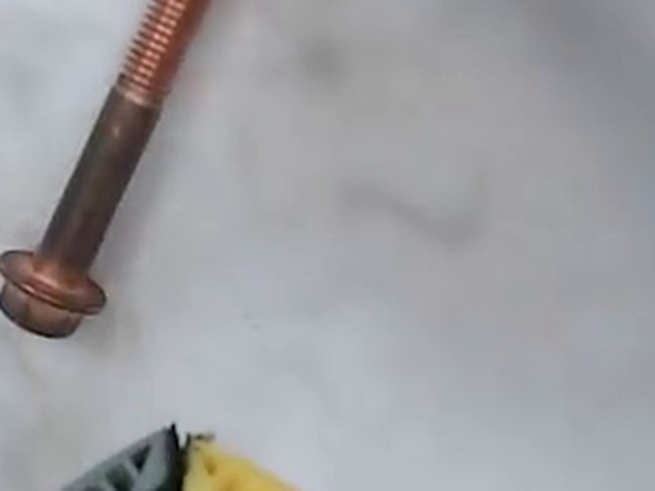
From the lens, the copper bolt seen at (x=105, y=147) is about 170 mm away.
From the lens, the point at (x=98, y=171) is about 171 mm away.
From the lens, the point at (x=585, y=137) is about 176 mm away.
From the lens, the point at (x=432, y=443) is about 192 mm away.
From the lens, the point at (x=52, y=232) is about 174 mm away.
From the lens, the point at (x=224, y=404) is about 191 mm away.
